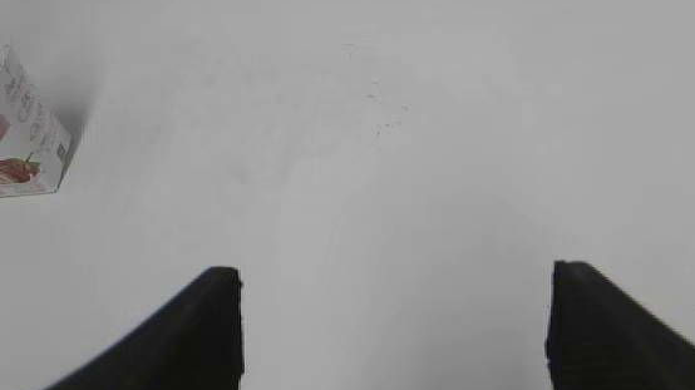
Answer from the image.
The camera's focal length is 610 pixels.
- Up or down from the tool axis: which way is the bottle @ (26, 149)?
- down
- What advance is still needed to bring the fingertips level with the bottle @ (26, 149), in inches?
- roughly 10.4 inches
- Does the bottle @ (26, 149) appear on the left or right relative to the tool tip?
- left
